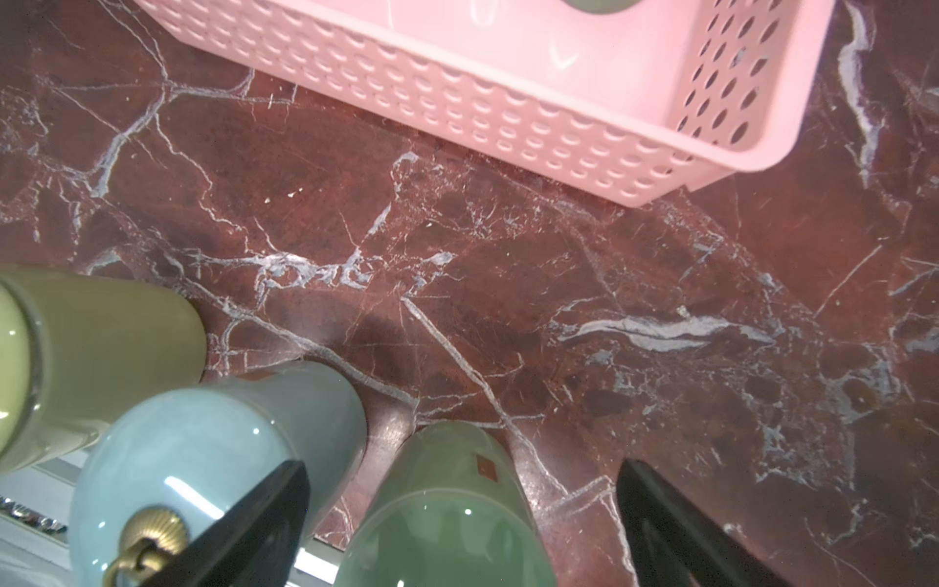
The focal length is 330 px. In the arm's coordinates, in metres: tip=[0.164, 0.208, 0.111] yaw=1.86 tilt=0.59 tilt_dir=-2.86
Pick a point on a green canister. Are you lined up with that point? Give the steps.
Green canister: at (446, 529)
Spot straight below the gripper: (462, 403)
Offset right in the picture ≈ -0.006 m
Offset up in the picture ≈ -0.022 m
Picture right, in the arm's axes = (cos(yaw), sin(yaw)) = (cos(1.86), sin(1.86)) = (-0.285, 0.958)
Picture up, in the arm's axes = (-sin(yaw), cos(yaw)) = (-0.958, -0.285)
Move = offset right × picture right + offset up × picture up = -0.006 × (-0.285, 0.958) + (-0.022) × (-0.958, -0.285) = (0.023, 0.001) m
New position = tip + move = (0.164, 0.208) + (0.023, 0.001) = (0.187, 0.209) m
Distance to move = √(0.023² + 0.001²) = 0.023 m
Lined up (within 0.02 m)? 0.023 ≥ 0.02, so no
